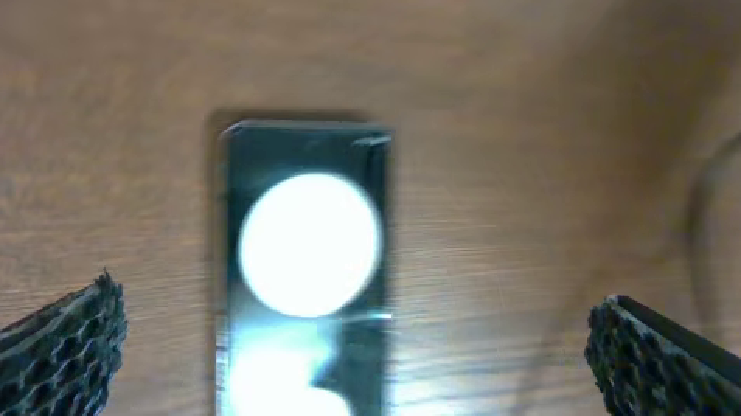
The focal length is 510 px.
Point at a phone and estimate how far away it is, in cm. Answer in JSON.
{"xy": [302, 325], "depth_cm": 19.7}
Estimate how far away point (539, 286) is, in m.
0.261
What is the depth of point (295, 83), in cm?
20.6
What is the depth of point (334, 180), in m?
0.202
